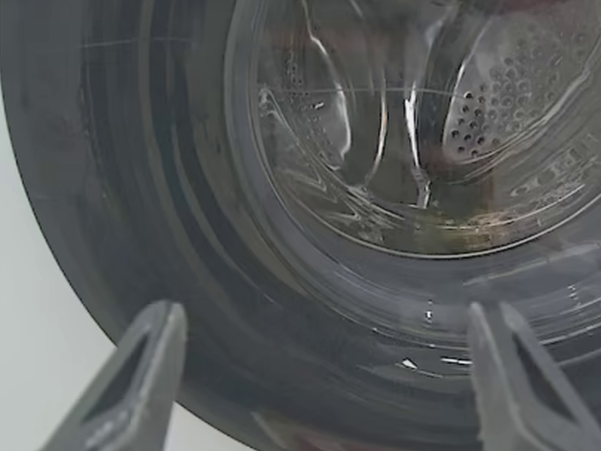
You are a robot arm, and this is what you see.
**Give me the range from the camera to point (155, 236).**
Approximately 35.5 cm.

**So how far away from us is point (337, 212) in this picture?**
Approximately 40.8 cm.

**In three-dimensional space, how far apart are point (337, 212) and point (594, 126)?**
Approximately 15.5 cm.

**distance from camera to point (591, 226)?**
Approximately 42.6 cm.

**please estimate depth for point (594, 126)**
Approximately 41.5 cm.

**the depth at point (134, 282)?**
Approximately 36.2 cm.

